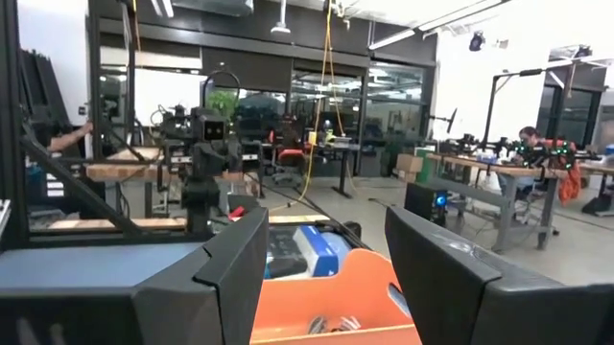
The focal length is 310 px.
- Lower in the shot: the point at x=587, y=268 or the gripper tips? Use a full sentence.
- The point at x=587, y=268 is lower in the shot.
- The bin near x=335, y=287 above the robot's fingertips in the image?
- No.
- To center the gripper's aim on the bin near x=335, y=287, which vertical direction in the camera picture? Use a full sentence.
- Pointing the TCP at the bin near x=335, y=287 means moving it in the image down.
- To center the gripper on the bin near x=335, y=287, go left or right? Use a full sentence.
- The bin near x=335, y=287 is positioned to the gripper's right.
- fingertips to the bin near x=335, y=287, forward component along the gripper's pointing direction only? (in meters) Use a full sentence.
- Depth-wise, along the approach, the bin near x=335, y=287 lies in front of the fingers by 0.276 m.
